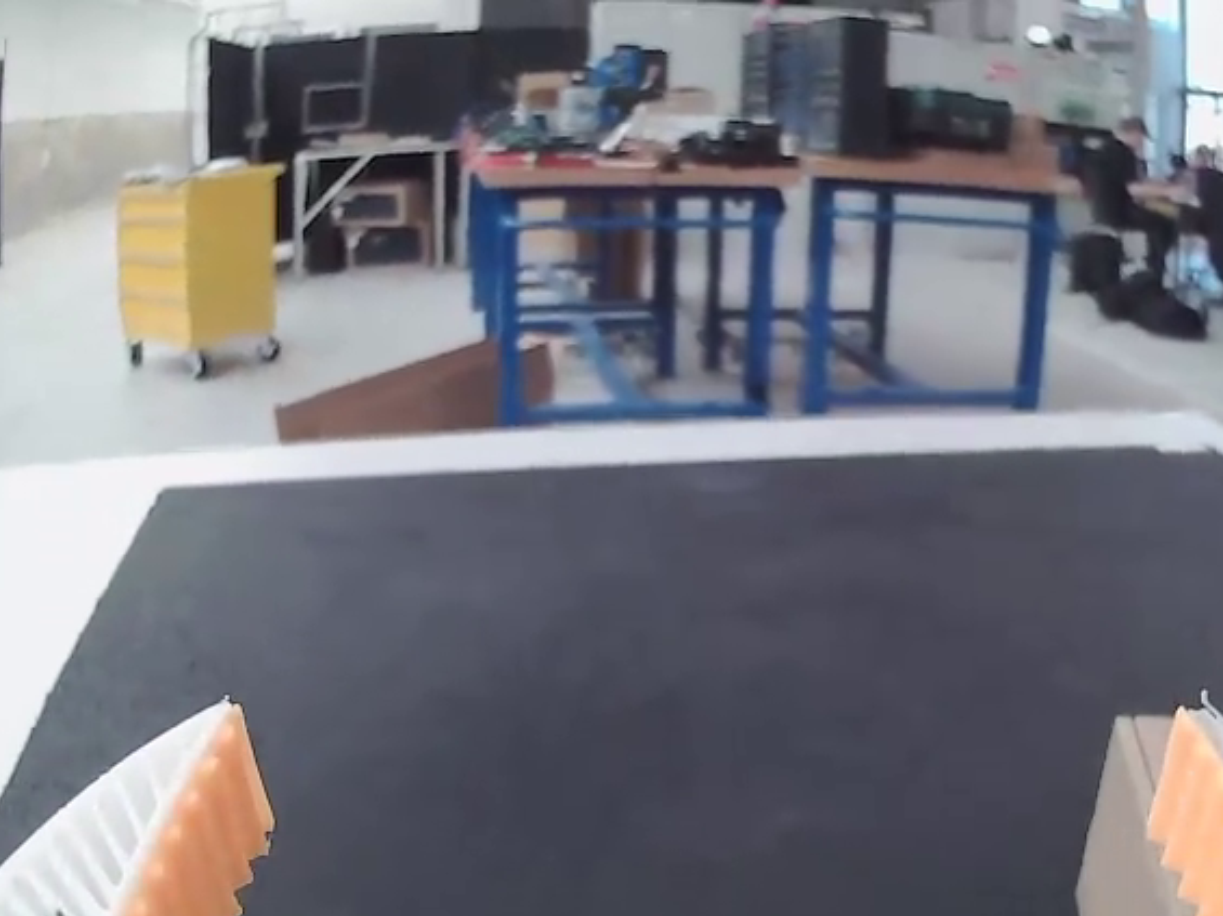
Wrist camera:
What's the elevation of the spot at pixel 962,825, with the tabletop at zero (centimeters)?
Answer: 0.0 centimeters
